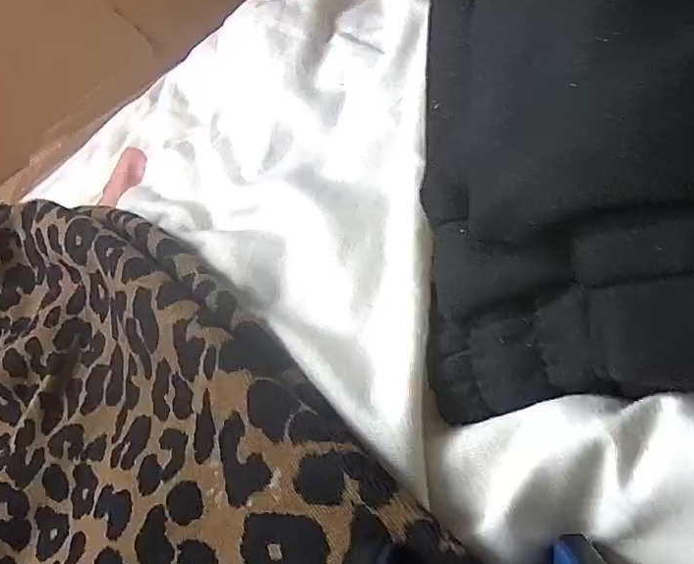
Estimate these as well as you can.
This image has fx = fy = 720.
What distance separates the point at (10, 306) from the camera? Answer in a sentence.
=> Relative to the camera, the point at (10, 306) sits at a depth of 34.2 cm.
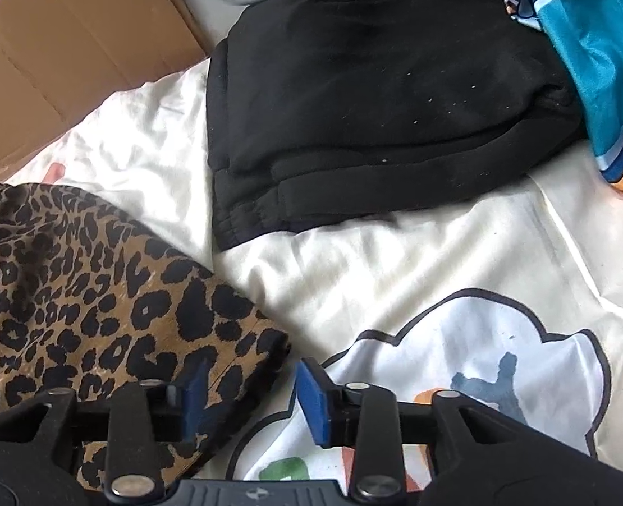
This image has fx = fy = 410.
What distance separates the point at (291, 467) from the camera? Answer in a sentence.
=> Relative to the camera, the point at (291, 467) sits at a depth of 16.1 cm.
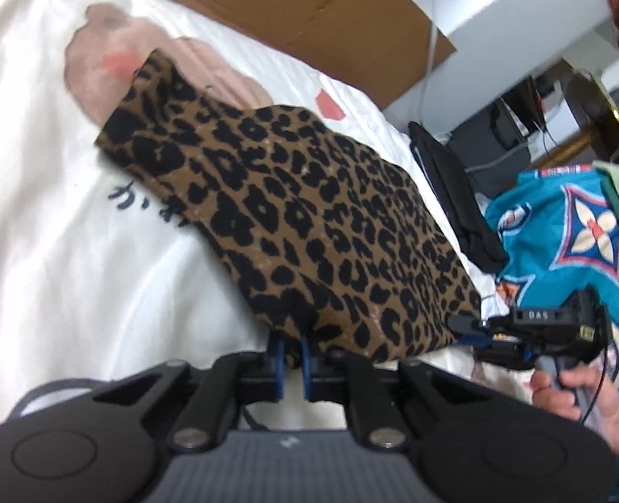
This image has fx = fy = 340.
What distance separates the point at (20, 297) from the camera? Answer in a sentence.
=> Relative to the camera, the point at (20, 297) sits at a depth of 9.2 cm.
